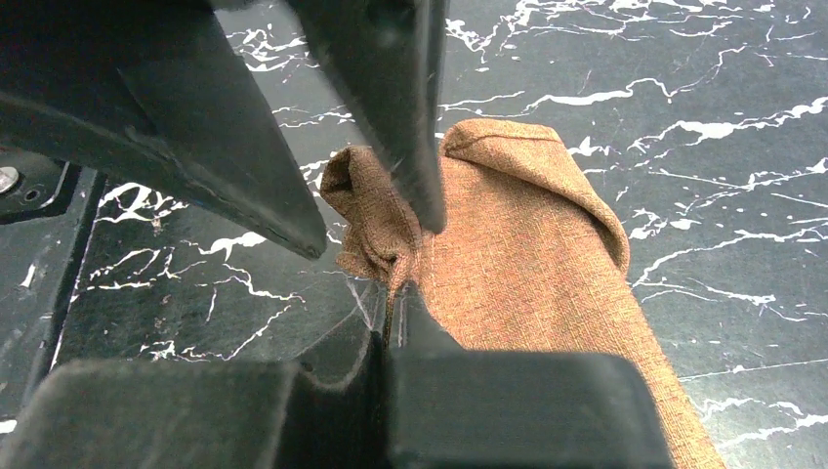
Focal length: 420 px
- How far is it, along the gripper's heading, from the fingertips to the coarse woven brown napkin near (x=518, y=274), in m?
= 0.021
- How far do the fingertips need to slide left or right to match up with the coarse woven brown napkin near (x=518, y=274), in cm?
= 5.2 to the right
